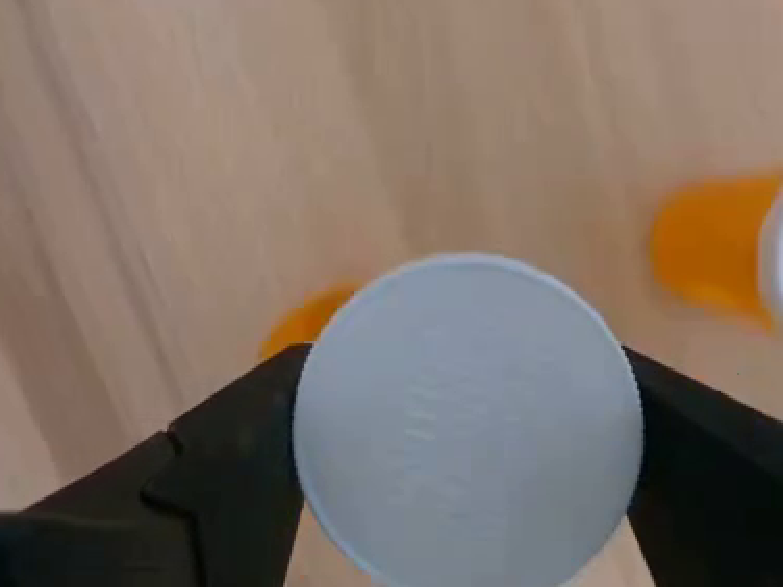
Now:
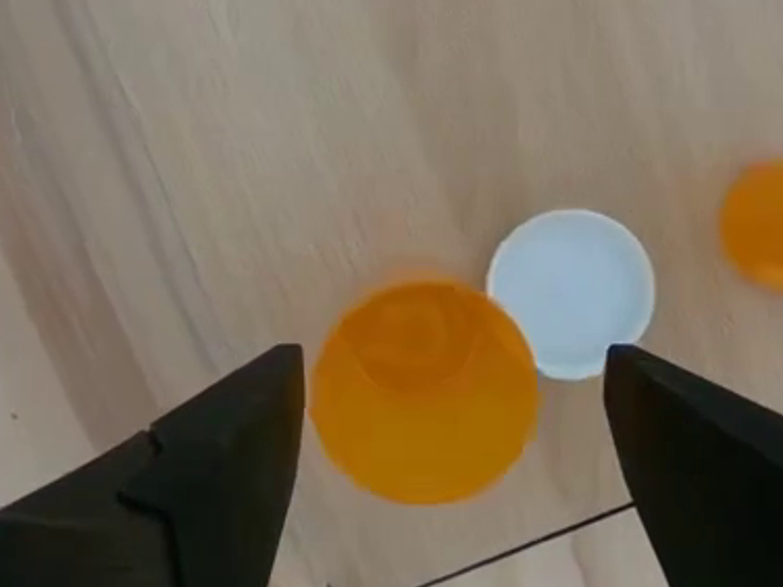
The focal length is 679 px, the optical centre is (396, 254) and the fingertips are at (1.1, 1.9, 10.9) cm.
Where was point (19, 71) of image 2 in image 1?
out of view
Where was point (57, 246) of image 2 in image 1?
[18, 252]
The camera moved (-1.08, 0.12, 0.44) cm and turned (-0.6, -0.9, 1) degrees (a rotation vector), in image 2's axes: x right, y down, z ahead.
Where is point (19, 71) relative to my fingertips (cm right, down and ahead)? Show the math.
Same point in image 1: out of view, so can't triangulate
Depth by eye ≈ 22.6 cm
Right of the camera ≈ -12.7 cm
Down from the camera ≈ -6.1 cm
From the fingertips = (right, down, depth) - fingertips = (-12.7, -6.1, 22.6) - (1.1, 1.9, 10.9) = (-13.8, -8.0, 11.7) cm
Between the fingers? no
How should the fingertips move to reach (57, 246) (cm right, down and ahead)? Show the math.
Same point in image 1: (18, 252)
Lens distortion: small
Corrected for the turn = (18, 252) rotated by (0.6, 0.9, -1) degrees = (32, 251)
Parallax in x = 32 - 57 = -25 px
Pixels from centre = 32 - 396 = -364 px
Depth = (focal length · move right - pixels from centre · move ahead) / parallax = (679 · (-1.08) - (-364) · 0.44) / (-25) = (-733.32 - (-160.16)) / (-25) = -573.16 / (-25) = 22.9 cm
Right of the camera = (x - centre x) · depth / focal length = (57 - 396) · 22.9 / 679 = -11.4 cm
Down from the camera = (y - centre y) · depth / focal length = (246 - 254) · 22.9 / 679 = -0.3 cm
From the fingertips = (right, down, depth) - fingertips = (-11.4, -0.3, 22.9) - (1.1, 1.9, 10.9) = (-12.5, -2.2, 12.0) cm
Between the fingers? no
